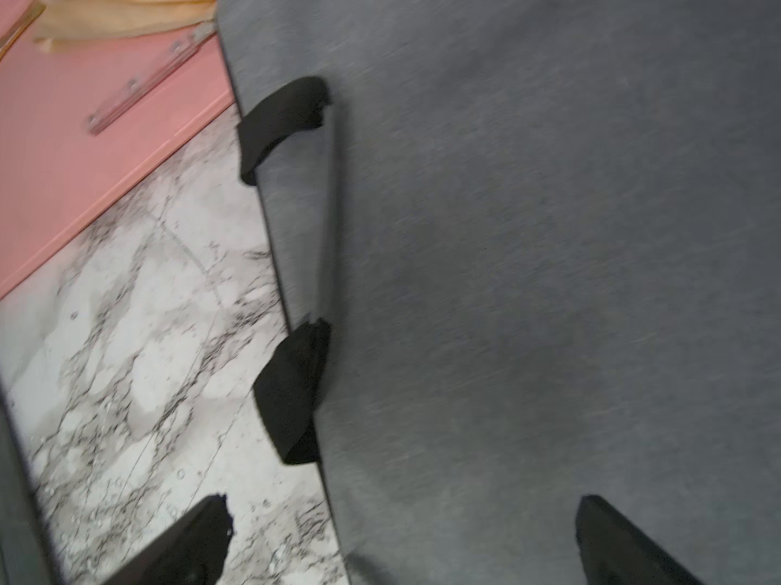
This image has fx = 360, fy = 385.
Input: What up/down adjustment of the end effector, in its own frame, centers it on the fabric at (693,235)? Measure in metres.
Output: 0.053 m up
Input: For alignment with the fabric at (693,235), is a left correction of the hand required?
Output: No
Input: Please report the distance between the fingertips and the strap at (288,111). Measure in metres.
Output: Around 0.188 m
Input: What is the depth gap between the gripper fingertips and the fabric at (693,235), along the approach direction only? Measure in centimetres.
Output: Around 7.8 cm
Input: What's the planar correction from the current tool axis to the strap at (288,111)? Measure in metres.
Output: 0.064 m left, then 0.094 m up
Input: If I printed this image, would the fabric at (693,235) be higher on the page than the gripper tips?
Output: Yes
